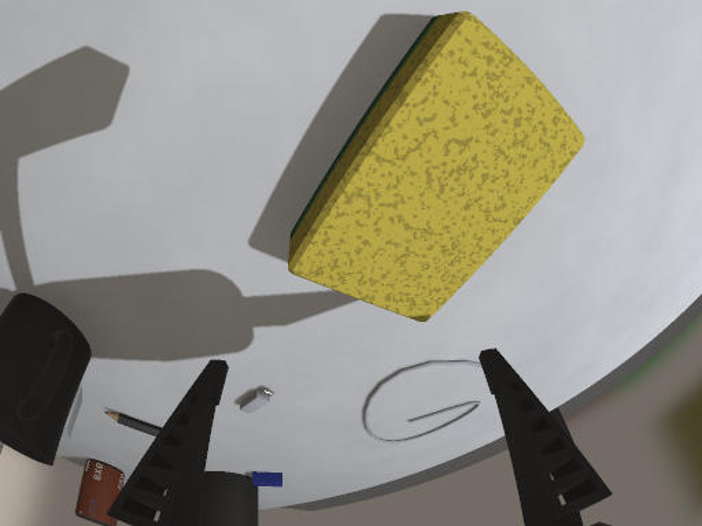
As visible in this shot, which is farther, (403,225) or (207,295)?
(207,295)

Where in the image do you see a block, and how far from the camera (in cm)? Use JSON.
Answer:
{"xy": [266, 478], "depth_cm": 33.2}

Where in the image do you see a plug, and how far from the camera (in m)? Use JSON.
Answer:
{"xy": [255, 400], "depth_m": 0.202}

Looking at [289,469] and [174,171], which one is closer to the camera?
[174,171]

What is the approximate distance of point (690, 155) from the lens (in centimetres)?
12.1

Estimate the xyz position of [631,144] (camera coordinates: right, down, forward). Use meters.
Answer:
(0.148, -0.063, 0.118)

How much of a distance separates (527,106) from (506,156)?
19 mm

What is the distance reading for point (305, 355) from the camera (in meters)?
0.19

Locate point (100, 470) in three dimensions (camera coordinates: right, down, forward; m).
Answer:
(-0.402, 0.334, 0.333)

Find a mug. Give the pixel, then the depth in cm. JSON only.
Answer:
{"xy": [25, 367], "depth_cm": 10.8}

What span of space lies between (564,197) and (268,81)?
143 mm

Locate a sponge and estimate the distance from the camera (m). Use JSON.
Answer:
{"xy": [435, 173], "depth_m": 0.096}

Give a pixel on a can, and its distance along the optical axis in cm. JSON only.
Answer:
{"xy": [99, 492], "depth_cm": 30.5}

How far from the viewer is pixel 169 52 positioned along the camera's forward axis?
8.2cm

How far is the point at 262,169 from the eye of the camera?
4.53 inches

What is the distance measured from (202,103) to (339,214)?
64 mm

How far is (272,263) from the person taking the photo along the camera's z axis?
0.14 metres

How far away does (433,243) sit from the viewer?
11.3 centimetres

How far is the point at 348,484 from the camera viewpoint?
40.5 centimetres

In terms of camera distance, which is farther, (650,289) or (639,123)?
(650,289)

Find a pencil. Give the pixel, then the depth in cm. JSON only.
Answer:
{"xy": [135, 423], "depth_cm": 22.9}

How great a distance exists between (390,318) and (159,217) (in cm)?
12.6

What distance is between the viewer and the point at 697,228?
0.16 m
